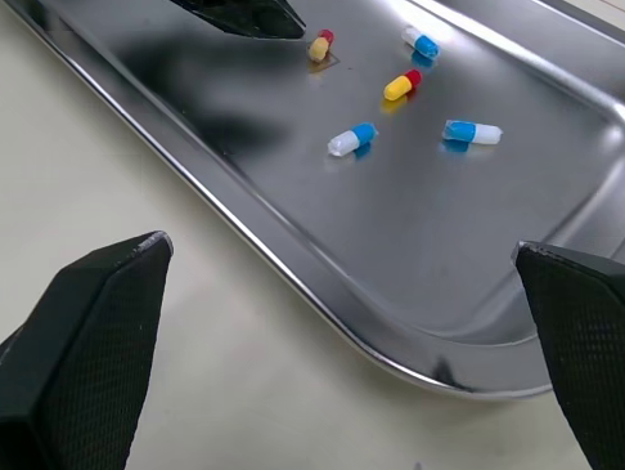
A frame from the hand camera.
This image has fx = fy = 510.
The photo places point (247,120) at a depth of 19.6 centimeters.
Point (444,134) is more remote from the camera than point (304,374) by 6.6 centimeters.
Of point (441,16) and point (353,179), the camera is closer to point (353,179).
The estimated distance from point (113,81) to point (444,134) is 12.7 centimeters.
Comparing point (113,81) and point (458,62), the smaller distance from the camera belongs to point (113,81).
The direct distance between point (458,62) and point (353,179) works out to 10.3 centimeters.
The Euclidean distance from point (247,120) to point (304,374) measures 10.5 centimeters.
